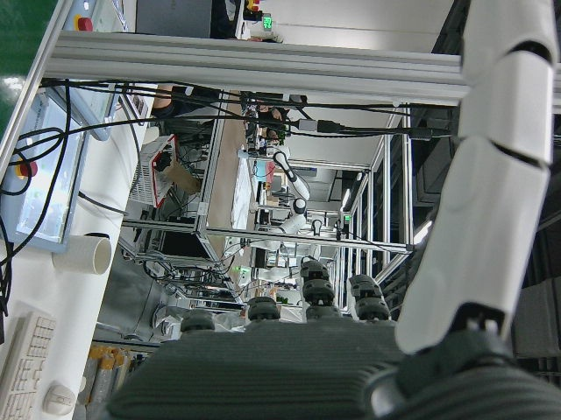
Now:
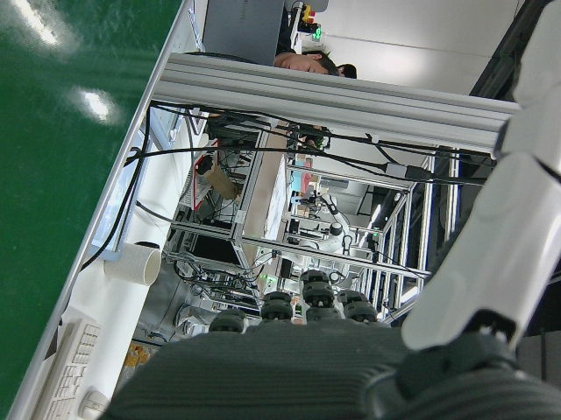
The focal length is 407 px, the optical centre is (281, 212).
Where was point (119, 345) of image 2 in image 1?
[80, 338]
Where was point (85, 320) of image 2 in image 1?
[36, 313]
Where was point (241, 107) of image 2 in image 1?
[154, 77]
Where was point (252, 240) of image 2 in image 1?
[218, 230]
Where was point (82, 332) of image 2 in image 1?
[35, 325]
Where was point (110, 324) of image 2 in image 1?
[66, 317]
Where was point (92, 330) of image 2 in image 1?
[46, 323]
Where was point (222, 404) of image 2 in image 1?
on the gripper
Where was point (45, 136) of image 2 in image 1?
out of view
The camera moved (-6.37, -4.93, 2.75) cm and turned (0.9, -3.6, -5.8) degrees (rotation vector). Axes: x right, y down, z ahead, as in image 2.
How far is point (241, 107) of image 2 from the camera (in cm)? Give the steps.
Match in image 1: (154, 77)
Lens distortion: small
With the camera's turn undone = (154, 77) rotated by (-0.9, 3.6, 5.8) degrees = (196, 76)
Parallax in x = 196 − 241 = -45 px
Pixels from centre = 196 − 281 = -85 px
Depth = (focal length × move right − pixels from centre × move ahead) ÷ parallax = (407 × (-6.37) − (-85) × 2.75) ÷ (-45) = (-2592.59 − (-233.75)) ÷ (-45) = -2358.84 ÷ (-45) = 52.4 cm
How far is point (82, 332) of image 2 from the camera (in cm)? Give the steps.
Match in image 1: (35, 325)
Lens distortion: small
With the camera's turn undone = (35, 325) rotated by (-0.9, 3.6, 5.8) degrees = (58, 304)
Parallax in y = 304 − 332 = -28 px
Pixels from centre = 304 − 212 = 92 px
Depth = (focal length × move down − pixels from centre × move ahead) ÷ parallax = (407 × (-4.93) − 92 × 2.75) ÷ (-28) = (-2006.51 − 253) ÷ (-28) = -2259.51 ÷ (-28) = 80.7 cm
